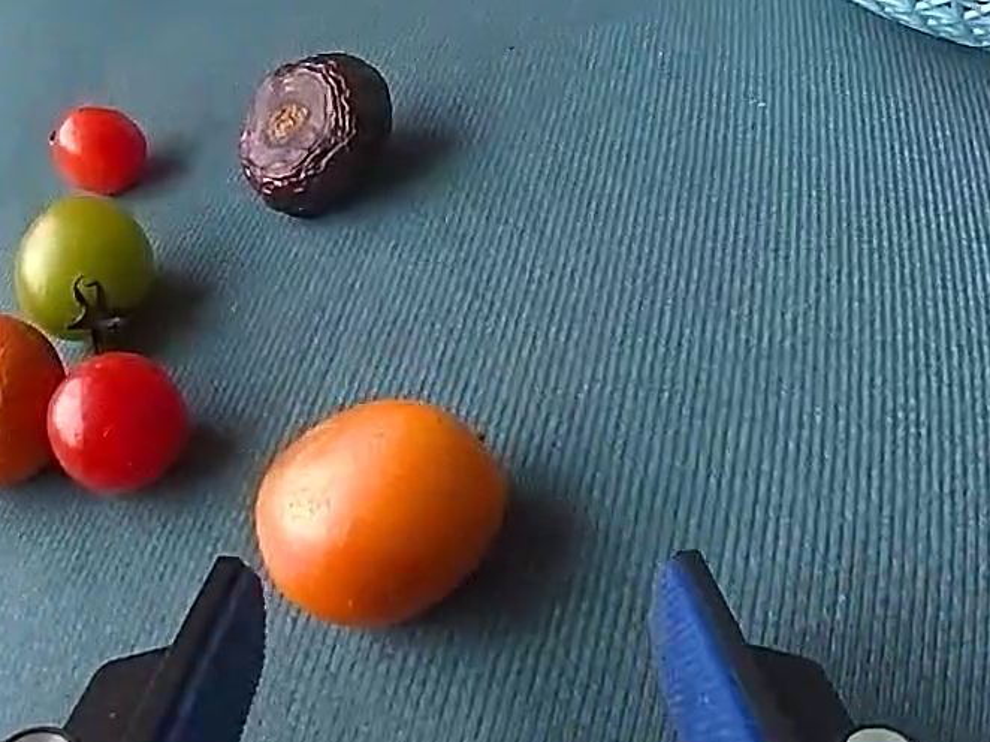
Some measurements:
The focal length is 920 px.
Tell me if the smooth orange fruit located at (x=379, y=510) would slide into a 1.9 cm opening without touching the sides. no
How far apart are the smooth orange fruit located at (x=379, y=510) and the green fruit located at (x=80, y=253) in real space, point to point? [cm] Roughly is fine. It comes to 11 cm.
